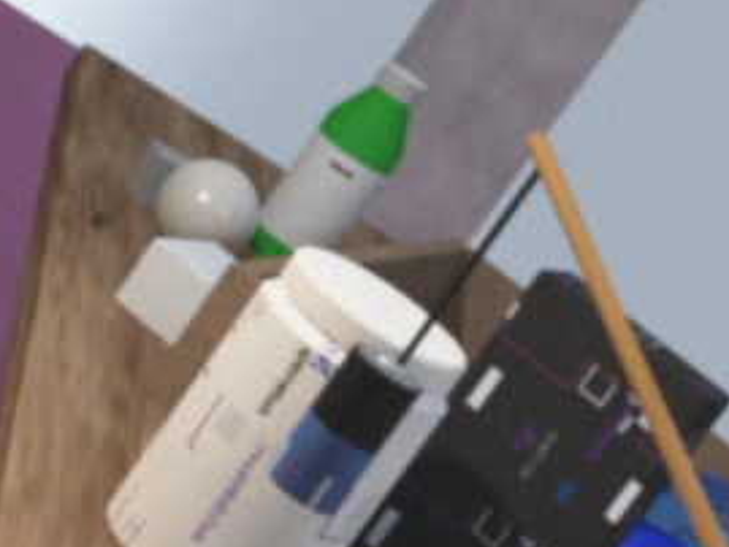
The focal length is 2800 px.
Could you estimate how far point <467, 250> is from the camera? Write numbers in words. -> one hundred sixty-five centimetres
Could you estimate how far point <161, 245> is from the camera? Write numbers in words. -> one hundred thirty-nine centimetres
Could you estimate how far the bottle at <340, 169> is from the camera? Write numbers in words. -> one hundred sixty-five centimetres
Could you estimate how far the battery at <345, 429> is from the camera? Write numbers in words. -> eighty-seven centimetres
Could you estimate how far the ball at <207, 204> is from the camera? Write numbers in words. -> one hundred fifty-two centimetres
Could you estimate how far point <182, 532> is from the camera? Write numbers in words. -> one hundred eight centimetres
